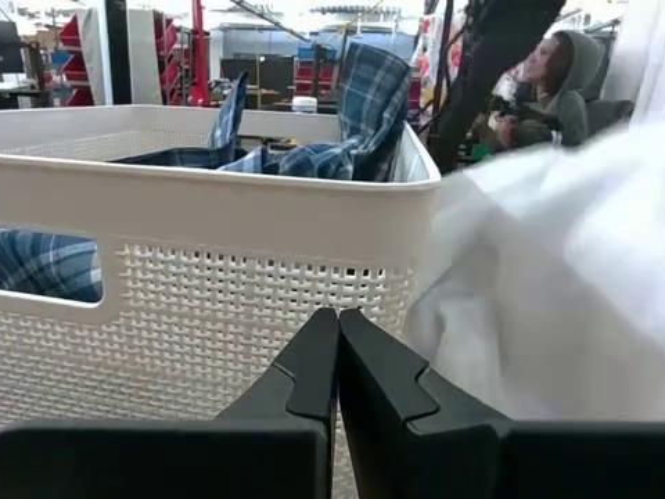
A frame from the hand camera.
Q1. How far does the point at (565, 433) lie from the point of view of this shot? Round it. Answer in a sentence.
A1. The photo places the point at (565, 433) at a depth of 4 cm.

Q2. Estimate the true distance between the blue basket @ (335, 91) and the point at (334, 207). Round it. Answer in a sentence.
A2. I can't spot any blue basket.

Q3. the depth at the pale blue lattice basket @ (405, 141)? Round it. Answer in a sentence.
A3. I can't see the pale blue lattice basket here.

Q4. Distance of the point at (306, 273) from the lens? Round it. Answer in a sentence.
A4. The range from the camera to the point at (306, 273) is 14 cm.

Q5. At which pixel can you see the basket, and how far away, in cm?
A5. (132, 279), 14 cm

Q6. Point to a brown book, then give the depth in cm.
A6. I don't see the brown book anywhere in the frame.

